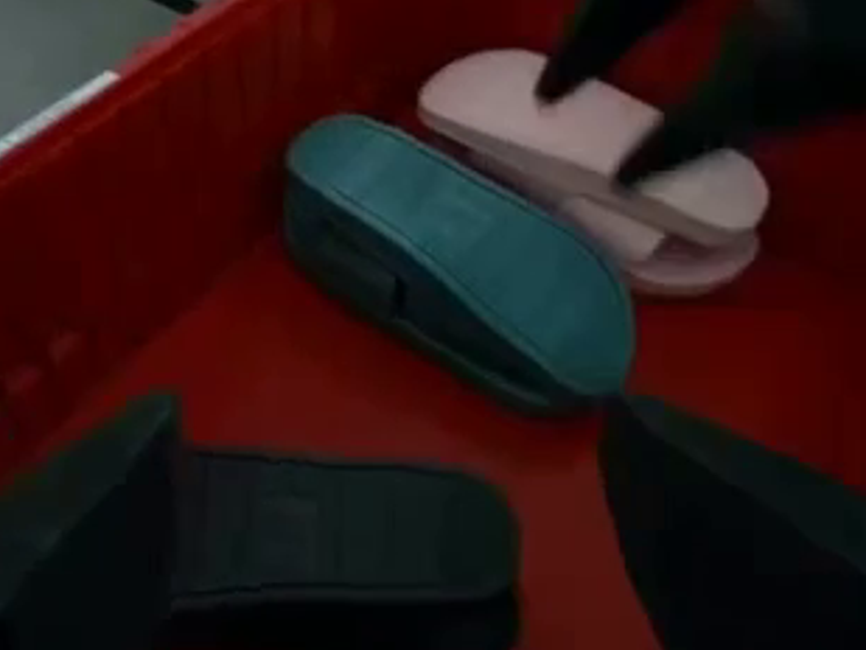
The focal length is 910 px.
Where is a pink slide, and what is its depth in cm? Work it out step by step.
Pixel: (676, 225)
Opposite edges: (429, 84), (754, 256)
Size in the image = √((754 - 429)² + (256 - 84)²) = 368 px
Real size ≈ 26.2 cm
Distance from the camera = focal length × real size / size in the image = 910 × 26.2 / 368 = 64.8 cm
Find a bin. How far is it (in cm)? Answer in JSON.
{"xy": [77, 281], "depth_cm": 52.9}
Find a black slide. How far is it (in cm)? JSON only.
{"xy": [346, 556], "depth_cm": 43.3}
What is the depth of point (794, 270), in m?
0.664
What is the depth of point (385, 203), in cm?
58.7
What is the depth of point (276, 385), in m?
0.601
